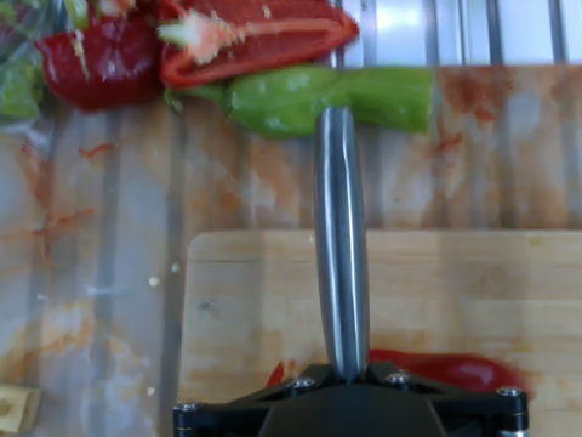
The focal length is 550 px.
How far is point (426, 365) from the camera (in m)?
0.291
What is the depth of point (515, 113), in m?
0.342
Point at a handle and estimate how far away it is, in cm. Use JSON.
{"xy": [341, 231], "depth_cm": 15.4}
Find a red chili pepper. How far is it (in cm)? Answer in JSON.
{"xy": [241, 37], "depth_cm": 31.9}
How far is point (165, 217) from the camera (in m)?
0.333
